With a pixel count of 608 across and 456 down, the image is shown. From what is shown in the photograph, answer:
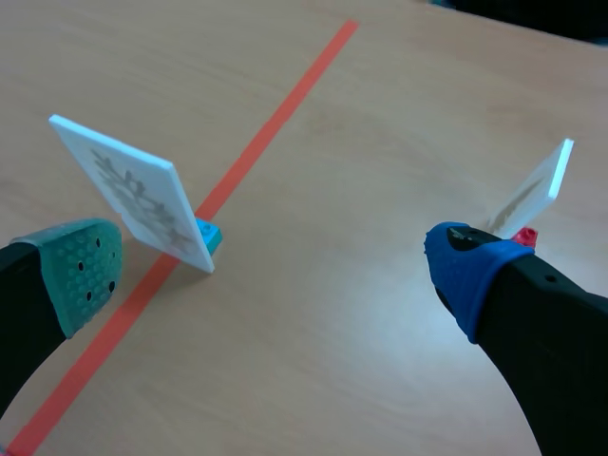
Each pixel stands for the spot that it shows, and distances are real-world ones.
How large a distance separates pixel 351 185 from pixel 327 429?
8.91 inches

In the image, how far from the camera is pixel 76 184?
39.5 cm

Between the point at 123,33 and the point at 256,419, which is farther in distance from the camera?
the point at 123,33

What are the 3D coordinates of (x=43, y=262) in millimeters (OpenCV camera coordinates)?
(-60, 8, 83)

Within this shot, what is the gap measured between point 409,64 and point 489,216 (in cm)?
23.8

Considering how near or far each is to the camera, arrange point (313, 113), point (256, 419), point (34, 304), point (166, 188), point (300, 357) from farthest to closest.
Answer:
1. point (313, 113)
2. point (300, 357)
3. point (256, 419)
4. point (166, 188)
5. point (34, 304)

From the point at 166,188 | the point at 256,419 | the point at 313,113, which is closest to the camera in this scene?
the point at 166,188

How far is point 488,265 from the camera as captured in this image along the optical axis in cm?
8.6

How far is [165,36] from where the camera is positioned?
52.3cm

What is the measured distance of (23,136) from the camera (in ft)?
1.418

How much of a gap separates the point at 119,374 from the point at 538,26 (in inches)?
31.94

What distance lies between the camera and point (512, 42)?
0.505 m

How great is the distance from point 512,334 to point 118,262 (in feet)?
0.345

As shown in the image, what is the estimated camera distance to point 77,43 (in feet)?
1.708

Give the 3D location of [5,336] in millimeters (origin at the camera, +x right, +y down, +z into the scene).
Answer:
(-63, 23, 75)

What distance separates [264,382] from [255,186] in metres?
0.192

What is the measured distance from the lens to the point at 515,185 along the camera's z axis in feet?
1.264

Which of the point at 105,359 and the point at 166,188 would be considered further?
the point at 105,359

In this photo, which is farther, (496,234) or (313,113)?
(313,113)

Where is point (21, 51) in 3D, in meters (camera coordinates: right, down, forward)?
(-0.404, -0.244, 0.513)

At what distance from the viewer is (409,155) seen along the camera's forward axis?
1.336ft

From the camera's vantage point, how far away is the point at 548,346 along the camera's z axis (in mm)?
70

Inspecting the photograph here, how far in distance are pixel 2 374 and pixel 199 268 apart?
0.271m
